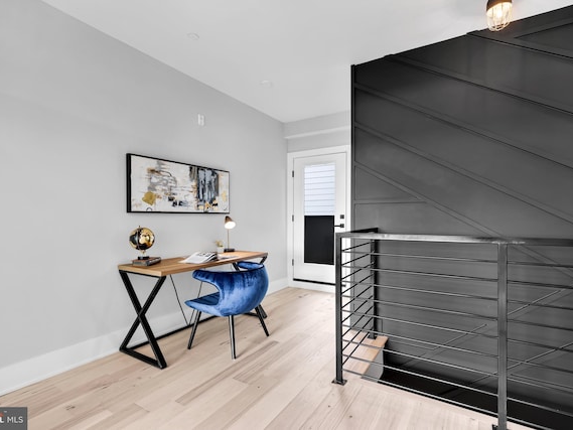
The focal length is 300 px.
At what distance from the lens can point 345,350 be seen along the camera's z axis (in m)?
2.47

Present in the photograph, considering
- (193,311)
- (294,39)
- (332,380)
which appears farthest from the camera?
(193,311)

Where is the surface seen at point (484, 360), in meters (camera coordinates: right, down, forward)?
(1.55, 1.13, 2.34)

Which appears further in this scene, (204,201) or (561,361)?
(204,201)

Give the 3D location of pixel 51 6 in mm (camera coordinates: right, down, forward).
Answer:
(-1638, -1454, 2023)

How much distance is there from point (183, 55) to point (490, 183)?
280cm

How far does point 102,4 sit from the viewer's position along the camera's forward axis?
202cm

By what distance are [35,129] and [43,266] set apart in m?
0.93

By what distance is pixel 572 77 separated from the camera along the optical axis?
6.93 feet

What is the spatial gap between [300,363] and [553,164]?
2329 mm

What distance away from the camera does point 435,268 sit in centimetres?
252

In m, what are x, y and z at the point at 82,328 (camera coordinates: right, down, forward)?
(-1.54, 0.85, 2.18)

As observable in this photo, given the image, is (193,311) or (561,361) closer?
(561,361)

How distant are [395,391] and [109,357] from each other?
212 cm

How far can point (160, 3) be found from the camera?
2.01 m

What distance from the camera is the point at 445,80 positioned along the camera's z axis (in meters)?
2.49

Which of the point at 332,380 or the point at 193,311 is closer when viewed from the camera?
the point at 332,380

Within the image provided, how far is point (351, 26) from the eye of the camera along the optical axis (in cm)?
230

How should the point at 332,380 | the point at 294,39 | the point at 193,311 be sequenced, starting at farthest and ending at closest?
the point at 193,311 → the point at 294,39 → the point at 332,380

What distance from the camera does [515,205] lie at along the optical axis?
2253mm

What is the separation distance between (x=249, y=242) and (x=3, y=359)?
2457mm

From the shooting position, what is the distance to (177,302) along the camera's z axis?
9.49 ft

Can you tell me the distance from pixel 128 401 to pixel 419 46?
3.44 metres
